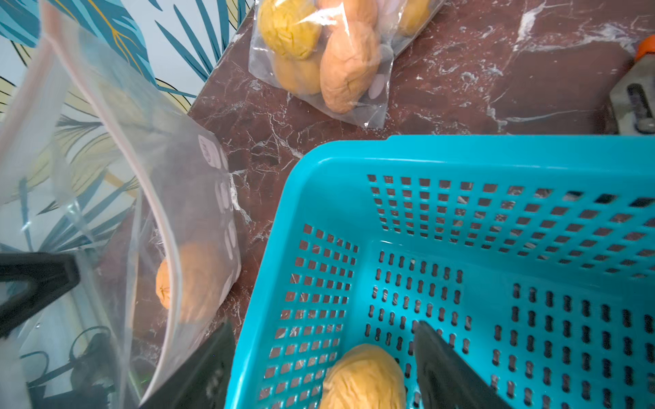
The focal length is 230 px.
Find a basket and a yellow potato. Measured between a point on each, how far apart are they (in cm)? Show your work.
Basket: at (492, 237), depth ≈ 16.1 cm
Yellow potato: at (362, 382), depth ≈ 14.8 cm
Difference in the image plane ≈ 12.6 cm
Depth difference = 16.1 − 14.8 = 1.3 cm
Total distance = √(difference in the image plane² + depth difference²) = √(12.6² + 1.3²) = 12.7 cm
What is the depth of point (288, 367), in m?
0.157
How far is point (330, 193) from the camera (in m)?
0.165
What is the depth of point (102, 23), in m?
0.377
